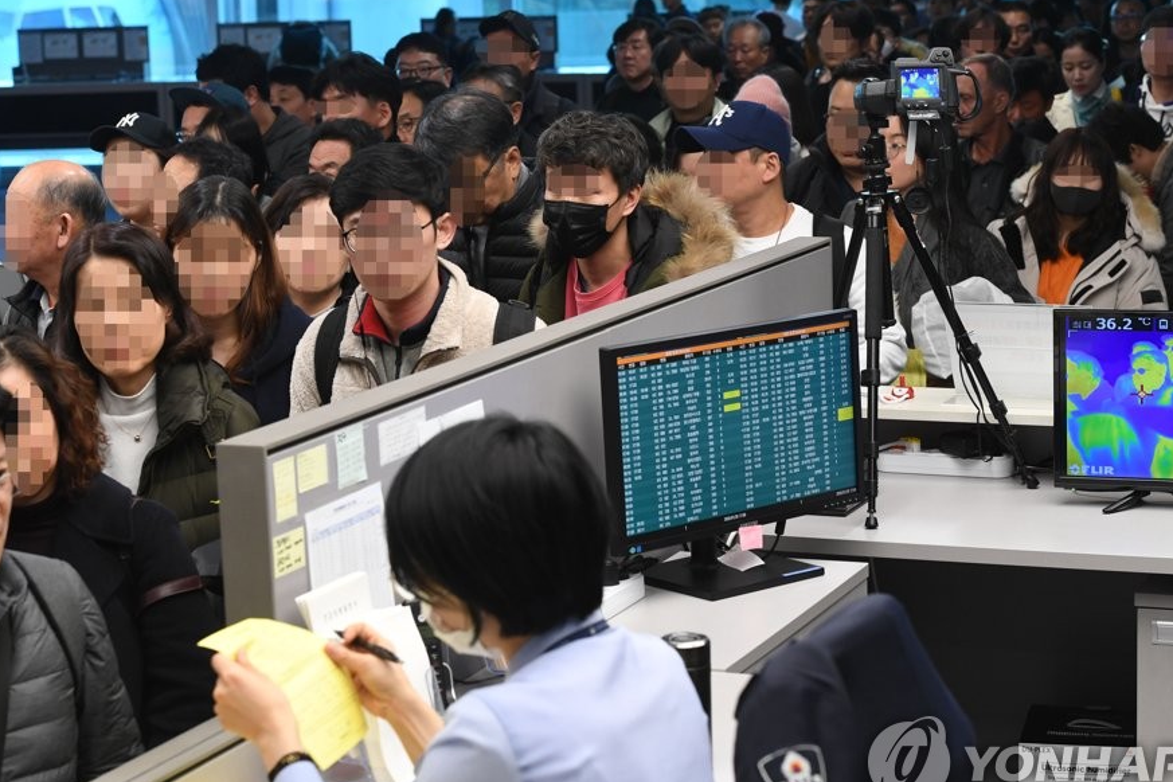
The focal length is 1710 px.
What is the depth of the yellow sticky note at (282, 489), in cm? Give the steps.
Endpoints: (282, 458), (287, 520)
Real span ≈ 7.7 cm
Apparent span = √((287 − 282)² + (520 − 458)²) = 62 px
Depth = focal length × real span ÷ apparent span = 1710 × 7.7 ÷ 62 = 212.4 cm
